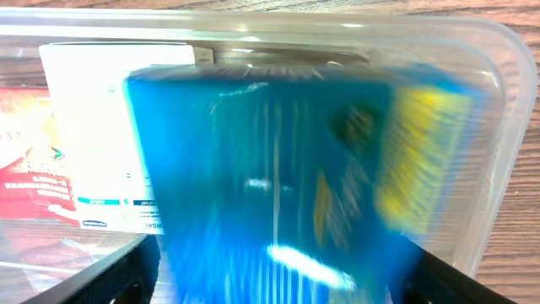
Estimate the distance between the camera and pixel 432,227. (Unit: cm) Leave out the unit.
=> 19.0
Which is at a greater distance from the camera, pixel 521,284 or pixel 482,84?
=> pixel 521,284
At what distance from the camera does pixel 434,252 appear? (Unit: cm) Leave out the unit.
=> 19.7
How far are pixel 521,284 and pixel 450,179 from each other? (Unit: cm) Leave out the unit.
=> 10.4
Estimate, in the real 3D scene, the distance from pixel 105,15 to pixel 521,181. (Unit: cm) Leave out the unit.
=> 27.8
Could you estimate how far pixel 105,15 is from the camera? (Unit: cm) Leave out the unit.
=> 16.4
In this picture, how far from the camera is pixel 521,181? (Unit: cm) Leave out the unit.
=> 17.1
How far into the scene is pixel 450,179, counting from the camera? (Unit: cm) Leave out the unit.
=> 17.6
